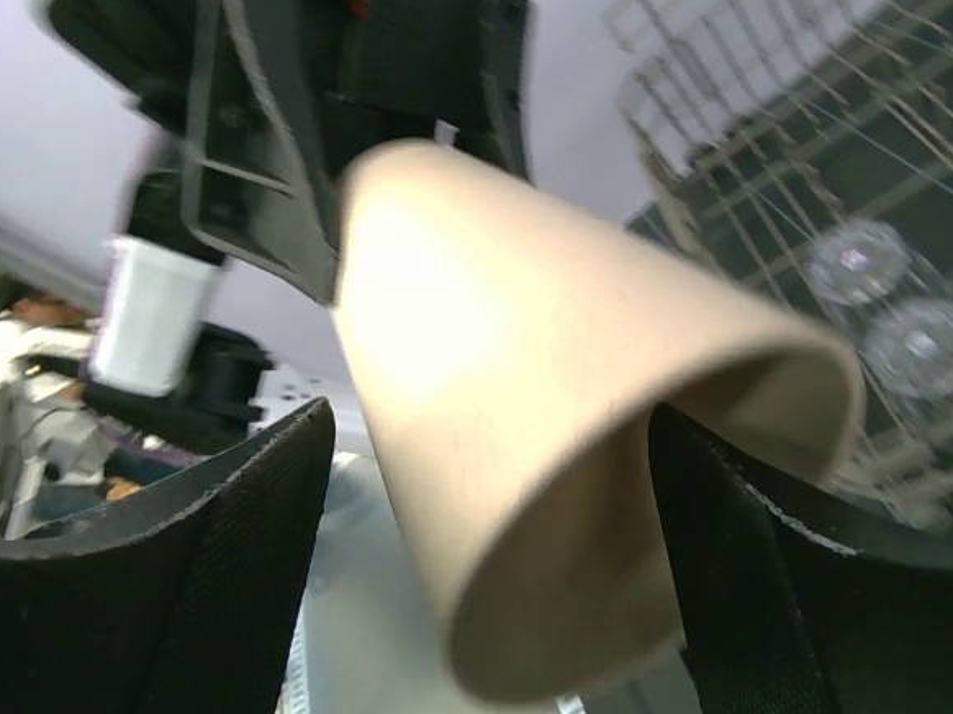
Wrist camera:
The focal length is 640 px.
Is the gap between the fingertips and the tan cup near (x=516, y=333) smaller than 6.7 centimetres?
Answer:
yes
